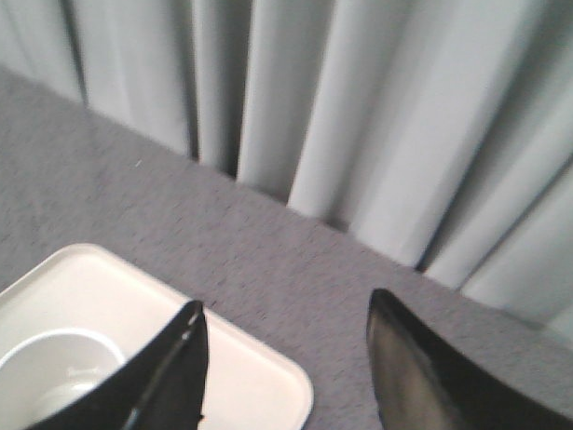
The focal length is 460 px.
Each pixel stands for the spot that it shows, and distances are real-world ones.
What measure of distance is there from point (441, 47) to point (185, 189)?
1.168 ft

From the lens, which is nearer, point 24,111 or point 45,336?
point 45,336

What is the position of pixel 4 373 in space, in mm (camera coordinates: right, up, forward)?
(-204, -115, 336)

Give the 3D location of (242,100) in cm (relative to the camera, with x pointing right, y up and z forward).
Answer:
(-5.9, 15.4, 61.2)

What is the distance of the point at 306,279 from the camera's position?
1.775 ft

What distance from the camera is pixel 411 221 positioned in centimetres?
53.2

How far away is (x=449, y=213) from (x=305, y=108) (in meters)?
0.216

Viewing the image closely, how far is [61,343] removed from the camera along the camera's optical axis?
1.194ft

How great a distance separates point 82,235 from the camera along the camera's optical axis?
0.531 metres

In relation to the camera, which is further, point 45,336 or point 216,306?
point 216,306

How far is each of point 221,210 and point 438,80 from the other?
304mm

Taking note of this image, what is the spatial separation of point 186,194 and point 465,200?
1.131 feet

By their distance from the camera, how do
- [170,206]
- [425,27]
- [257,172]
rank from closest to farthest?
[425,27], [170,206], [257,172]

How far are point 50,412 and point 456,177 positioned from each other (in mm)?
434

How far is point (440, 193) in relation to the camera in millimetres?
488

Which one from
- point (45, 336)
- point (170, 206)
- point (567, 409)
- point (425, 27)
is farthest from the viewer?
point (170, 206)

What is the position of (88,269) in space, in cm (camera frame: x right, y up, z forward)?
(-21.3, -5.9, 49.9)

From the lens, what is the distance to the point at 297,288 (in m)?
0.530

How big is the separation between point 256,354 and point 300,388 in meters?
0.054

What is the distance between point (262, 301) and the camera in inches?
20.04

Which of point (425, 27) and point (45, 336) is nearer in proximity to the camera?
point (45, 336)

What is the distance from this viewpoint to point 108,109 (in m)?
0.697

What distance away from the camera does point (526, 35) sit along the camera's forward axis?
1.215 feet
